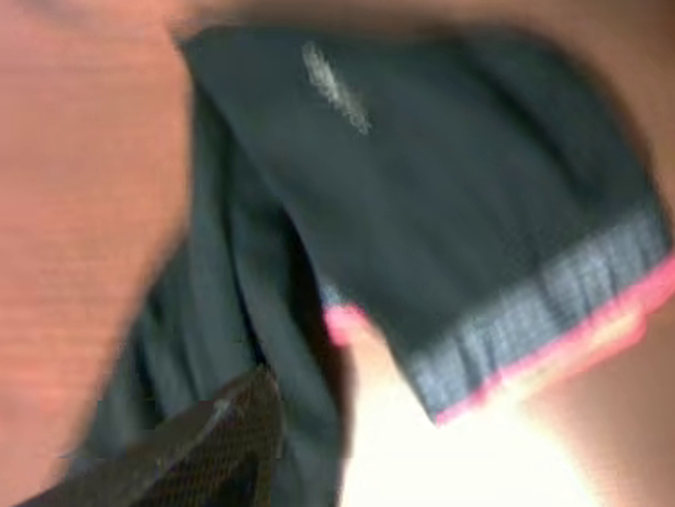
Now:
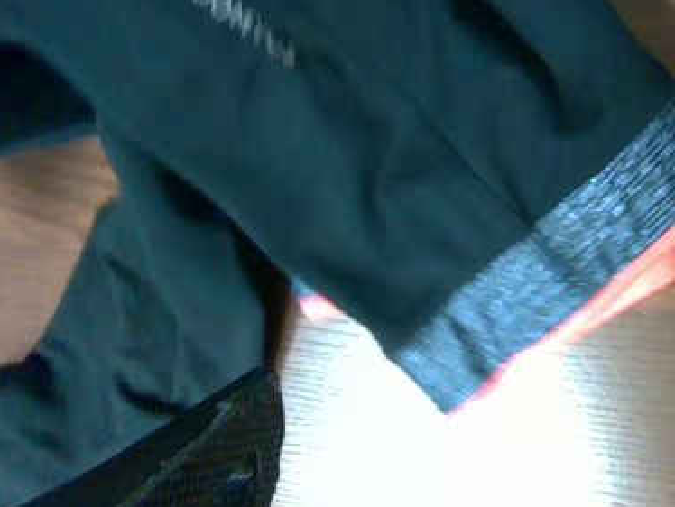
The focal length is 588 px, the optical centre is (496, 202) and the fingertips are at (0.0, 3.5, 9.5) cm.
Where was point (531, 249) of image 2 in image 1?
[533, 291]
